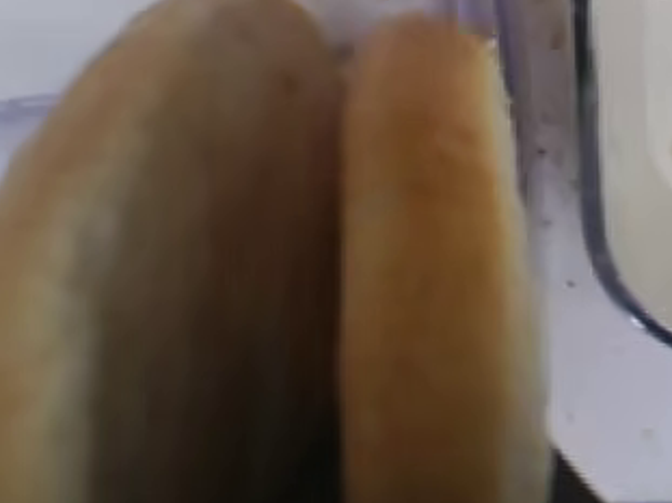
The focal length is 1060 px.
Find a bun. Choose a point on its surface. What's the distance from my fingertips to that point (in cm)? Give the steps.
Where the fingertips would meet: pixel (435, 470), depth ≈ 12.1 cm
Bun: pixel (446, 447), depth ≈ 7.6 cm
Forward = object depth - fingertip depth = 7.6 - 12.1 = -4.5 cm
Right of the fingertips ≈ 0.0 cm
Down from the fingertips ≈ -1.2 cm
Total distance = √(forward² + right² + down²) = √((-4.5)² + 0.0² + (-1.2)²) = 4.7 cm
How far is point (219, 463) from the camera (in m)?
0.103
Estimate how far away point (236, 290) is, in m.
0.108
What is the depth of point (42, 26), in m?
0.156
